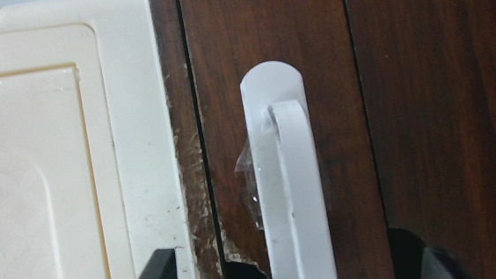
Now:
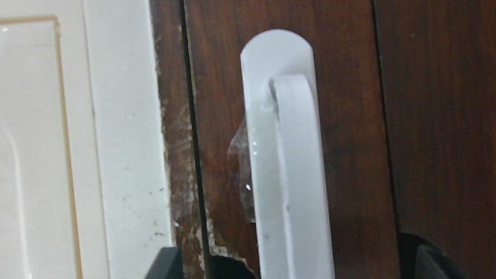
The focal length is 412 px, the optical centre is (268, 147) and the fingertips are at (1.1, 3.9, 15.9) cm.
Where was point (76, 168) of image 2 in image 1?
[101, 195]
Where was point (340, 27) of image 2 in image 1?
[324, 54]
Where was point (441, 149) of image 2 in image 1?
[419, 152]
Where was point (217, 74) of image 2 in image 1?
[221, 103]
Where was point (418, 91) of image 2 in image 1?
[395, 104]
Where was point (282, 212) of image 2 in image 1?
[288, 219]
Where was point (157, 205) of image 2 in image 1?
[176, 222]
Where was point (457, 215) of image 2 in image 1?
[438, 209]
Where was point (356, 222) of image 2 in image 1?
[351, 221]
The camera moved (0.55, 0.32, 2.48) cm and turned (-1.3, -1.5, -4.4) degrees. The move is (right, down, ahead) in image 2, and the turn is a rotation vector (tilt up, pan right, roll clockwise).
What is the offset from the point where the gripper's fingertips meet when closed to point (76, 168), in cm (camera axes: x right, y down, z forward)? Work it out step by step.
In image 1: (101, 195)
Lens distortion: small
Corrected for the turn = (101, 195) rotated by (1.3, 1.5, 4.4) degrees = (111, 173)
Shift in x = 111 - 76 = 35 px
Pixels from centre = 111 - 268 = -157 px
Depth = (focal length * move right - pixels from centre * move ahead) / shift = (412 * 0.55 - (-157) * 2.48) / 35 = (226.6 - (-389.36)) / 35 = 615.96 / 35 = 17.6 cm
Right of the camera = (x - centre x) * depth / focal length = (76 - 268) * 17.6 / 412 = -8.2 cm
Down from the camera = (y - centre y) * depth / focal length = (168 - 147) * 17.6 / 412 = 0.9 cm
Offset = (right, down, depth) - fingertips = (-8.2, 0.9, 17.6) - (1.1, 3.9, 15.9) = (-9.3, -3.0, 1.7) cm
Would the fingertips close on that exact spot? no
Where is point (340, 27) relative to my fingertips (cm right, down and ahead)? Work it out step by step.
In image 1: (324, 54)
Lens distortion: small
Corrected for the turn = (324, 54) rotated by (1.3, 1.5, 4.4) degrees = (343, 49)
Shift in y = 49 - 27 = 22 px
Pixels from centre = 49 - 147 = -98 px
Depth = (focal length * move down - pixels from centre * move ahead) / shift = (412 * 0.32 - (-98) * 2.48) / 22 = (131.84 - (-243.04)) / 22 = 374.88 / 22 = 17.0 cm
Right of the camera = (x - centre x) * depth / focal length = (340 - 268) * 17.0 / 412 = 3.0 cm
Down from the camera = (y - centre y) * depth / focal length = (27 - 147) * 17.0 / 412 = -5.0 cm
Offset = (right, down, depth) - fingertips = (3.0, -5.0, 17.0) - (1.1, 3.9, 15.9) = (1.9, -8.9, 1.1) cm
Would the fingertips close on that exact spot? no
